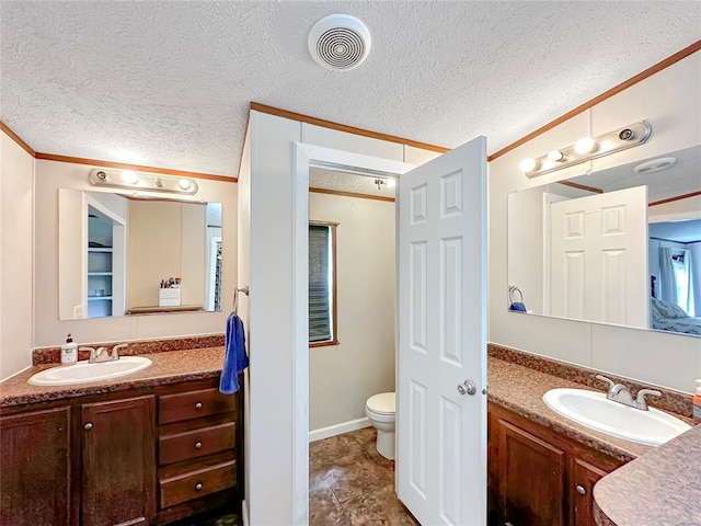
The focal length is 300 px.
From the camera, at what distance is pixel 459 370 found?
1409 millimetres

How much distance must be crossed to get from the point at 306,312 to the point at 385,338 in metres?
1.64

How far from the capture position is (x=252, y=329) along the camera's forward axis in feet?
4.70

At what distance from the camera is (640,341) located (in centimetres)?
142

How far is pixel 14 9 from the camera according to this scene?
0.93 metres

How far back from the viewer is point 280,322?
1.49 m

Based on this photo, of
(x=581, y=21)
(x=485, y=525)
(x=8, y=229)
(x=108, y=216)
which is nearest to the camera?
(x=581, y=21)

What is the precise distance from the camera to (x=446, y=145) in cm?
200

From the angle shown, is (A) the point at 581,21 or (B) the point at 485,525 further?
(B) the point at 485,525

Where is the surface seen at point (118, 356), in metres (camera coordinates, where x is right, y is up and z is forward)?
(-1.58, -0.64, 2.03)

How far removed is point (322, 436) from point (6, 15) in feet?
10.0

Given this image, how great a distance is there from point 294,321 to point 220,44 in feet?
3.92

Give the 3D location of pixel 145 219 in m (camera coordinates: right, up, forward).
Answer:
(-1.54, 0.32, 2.22)

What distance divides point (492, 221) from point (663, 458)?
1.70 m

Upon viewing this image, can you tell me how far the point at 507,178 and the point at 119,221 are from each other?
110 inches

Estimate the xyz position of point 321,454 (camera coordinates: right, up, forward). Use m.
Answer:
(-0.24, -1.58, 2.46)

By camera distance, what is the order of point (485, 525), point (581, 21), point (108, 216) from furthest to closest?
point (108, 216), point (485, 525), point (581, 21)

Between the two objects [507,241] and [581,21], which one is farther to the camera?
[507,241]

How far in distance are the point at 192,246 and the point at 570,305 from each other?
103 inches

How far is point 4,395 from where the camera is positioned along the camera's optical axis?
56.2 inches

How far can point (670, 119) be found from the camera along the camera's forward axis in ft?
4.33

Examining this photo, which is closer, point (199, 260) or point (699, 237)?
point (699, 237)

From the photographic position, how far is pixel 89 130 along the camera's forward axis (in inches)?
66.3
